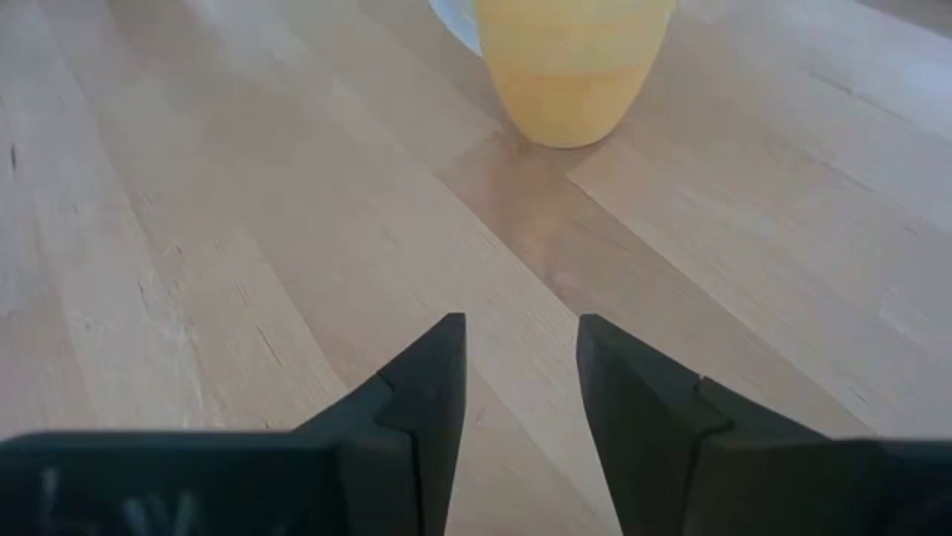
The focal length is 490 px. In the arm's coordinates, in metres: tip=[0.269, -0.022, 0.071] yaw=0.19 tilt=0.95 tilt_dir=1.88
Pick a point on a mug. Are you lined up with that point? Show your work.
Mug: pixel (573, 61)
Spot straight below the gripper: (541, 442)
Offset right in the picture ≈ 0.024 m
Offset up in the picture ≈ 0.130 m
Picture right, in the arm's axes = (cos(yaw), sin(yaw)) = (cos(0.19), sin(0.19)) = (0.982, 0.189)
Picture up, in the arm's axes = (-sin(yaw), cos(yaw)) = (-0.189, 0.982)
Move = offset right × picture right + offset up × picture up = 0.024 × (0.982, 0.189) + 0.130 × (-0.189, 0.982) = (-0.001, 0.132) m
Goal = tip + move = (0.269, -0.022) + (-0.001, 0.132) = (0.268, 0.110) m
Length of the move = √((-0.001)² + 0.132²) = 0.132 m
Lined up (within 0.02 m)? 0.132 ≥ 0.02, so no
